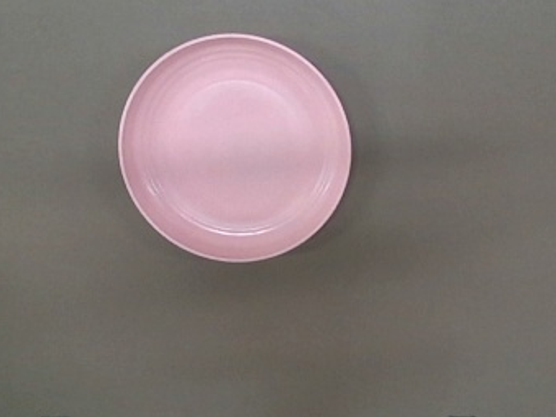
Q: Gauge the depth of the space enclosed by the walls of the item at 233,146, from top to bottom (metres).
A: 0.02
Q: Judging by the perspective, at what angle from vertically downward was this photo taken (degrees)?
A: 17
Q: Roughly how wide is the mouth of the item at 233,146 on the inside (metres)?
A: 0.18
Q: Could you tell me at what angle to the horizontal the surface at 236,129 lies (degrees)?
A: 0
